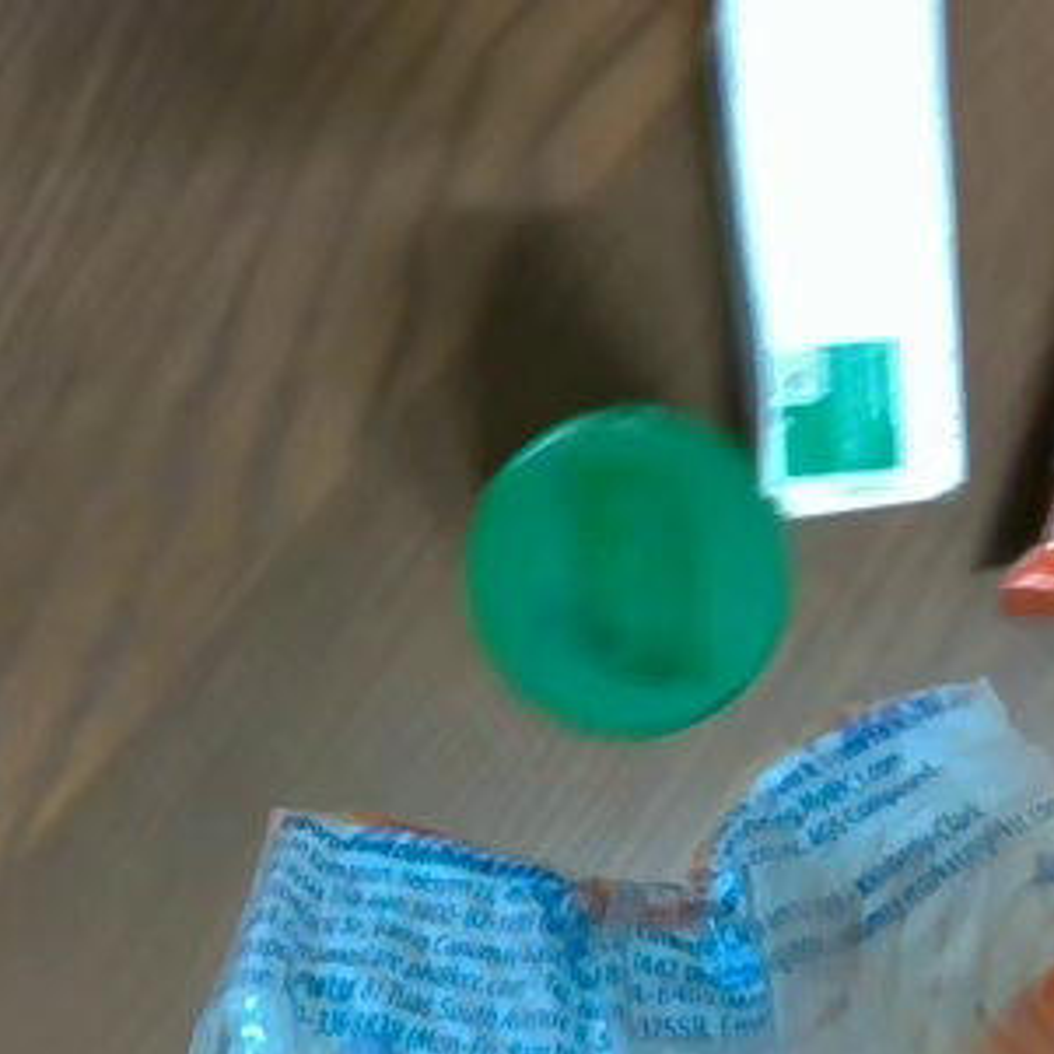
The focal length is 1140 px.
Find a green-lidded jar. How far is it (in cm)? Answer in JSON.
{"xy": [628, 541], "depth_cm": 22.4}
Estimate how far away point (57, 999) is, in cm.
31.4
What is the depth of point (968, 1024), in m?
0.06
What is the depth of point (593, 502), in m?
0.22
